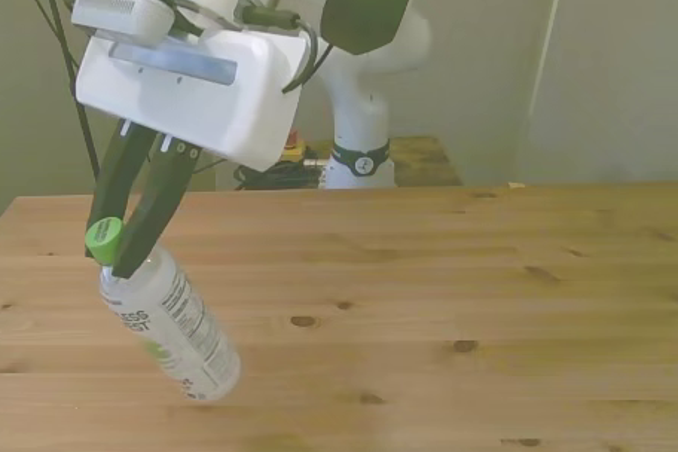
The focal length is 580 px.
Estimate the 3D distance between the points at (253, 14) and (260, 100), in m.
0.070
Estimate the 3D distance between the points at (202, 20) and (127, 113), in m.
0.089
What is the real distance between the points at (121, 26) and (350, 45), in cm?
17.8
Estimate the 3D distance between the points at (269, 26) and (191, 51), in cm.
5.6
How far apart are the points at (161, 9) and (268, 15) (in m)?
0.075
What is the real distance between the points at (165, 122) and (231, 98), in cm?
5.6
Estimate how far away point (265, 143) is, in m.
0.338
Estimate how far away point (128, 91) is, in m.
0.403
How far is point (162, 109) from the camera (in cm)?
37.6
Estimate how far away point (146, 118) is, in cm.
38.7
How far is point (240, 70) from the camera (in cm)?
34.0
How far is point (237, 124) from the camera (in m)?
0.332
